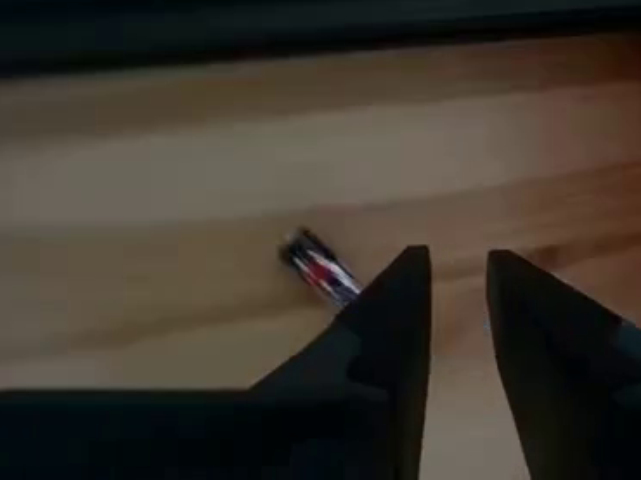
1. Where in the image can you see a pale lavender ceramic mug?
No pale lavender ceramic mug visible
2. How much more forward travel do the fingers need to be level with the battery? Measure in millimeters.
30
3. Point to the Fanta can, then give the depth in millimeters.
Not found
